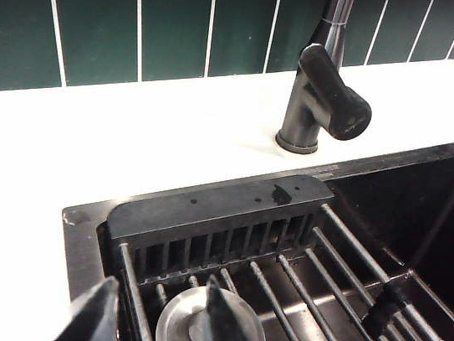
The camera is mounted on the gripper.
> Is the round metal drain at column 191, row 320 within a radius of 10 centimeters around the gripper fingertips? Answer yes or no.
No.
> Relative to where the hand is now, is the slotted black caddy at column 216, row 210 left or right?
Right.
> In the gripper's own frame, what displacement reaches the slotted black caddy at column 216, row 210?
Right by 2.3 centimeters / down by 13.4 centimeters / forward by 19.6 centimeters.
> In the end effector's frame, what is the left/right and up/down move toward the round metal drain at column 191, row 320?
Right by 0.3 centimeters / down by 19.4 centimeters.
